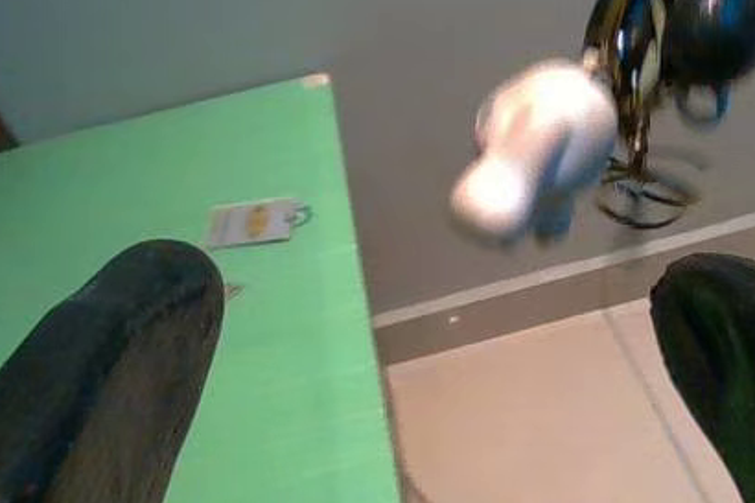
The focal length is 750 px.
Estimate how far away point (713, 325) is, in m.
0.088
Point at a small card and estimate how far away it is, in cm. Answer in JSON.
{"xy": [253, 222], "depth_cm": 61.8}
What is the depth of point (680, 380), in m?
0.099
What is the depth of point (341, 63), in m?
0.769
